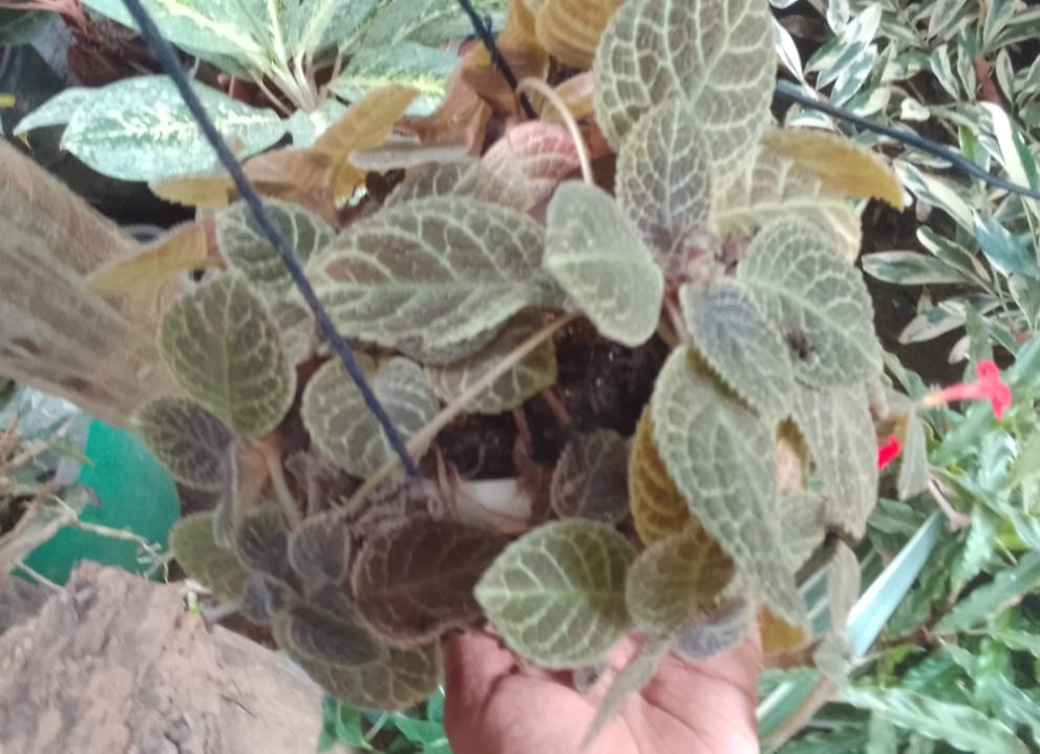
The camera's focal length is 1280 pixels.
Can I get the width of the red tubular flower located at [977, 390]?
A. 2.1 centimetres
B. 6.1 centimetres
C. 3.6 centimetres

A. 2.1 centimetres

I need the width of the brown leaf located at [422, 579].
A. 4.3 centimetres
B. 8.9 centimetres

A. 4.3 centimetres

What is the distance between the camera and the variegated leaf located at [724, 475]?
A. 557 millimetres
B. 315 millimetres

B. 315 millimetres

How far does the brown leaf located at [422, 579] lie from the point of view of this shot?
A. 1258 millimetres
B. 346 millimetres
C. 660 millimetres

B. 346 millimetres

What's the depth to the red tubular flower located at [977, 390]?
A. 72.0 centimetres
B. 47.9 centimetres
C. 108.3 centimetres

B. 47.9 centimetres

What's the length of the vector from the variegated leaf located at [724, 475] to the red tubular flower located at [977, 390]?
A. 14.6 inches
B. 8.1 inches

B. 8.1 inches

